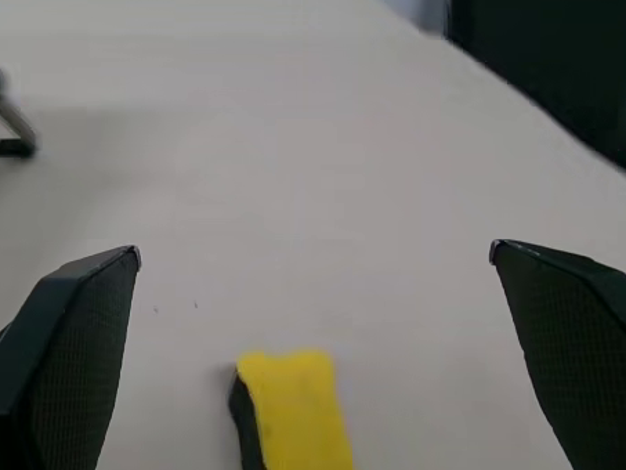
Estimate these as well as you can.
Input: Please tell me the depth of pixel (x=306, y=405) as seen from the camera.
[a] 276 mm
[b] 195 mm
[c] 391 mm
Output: b
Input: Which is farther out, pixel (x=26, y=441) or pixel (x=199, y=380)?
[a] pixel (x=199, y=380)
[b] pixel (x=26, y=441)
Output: a
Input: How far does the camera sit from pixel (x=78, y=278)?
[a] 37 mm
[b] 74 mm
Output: b
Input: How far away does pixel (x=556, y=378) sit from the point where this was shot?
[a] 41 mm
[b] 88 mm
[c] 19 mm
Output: b
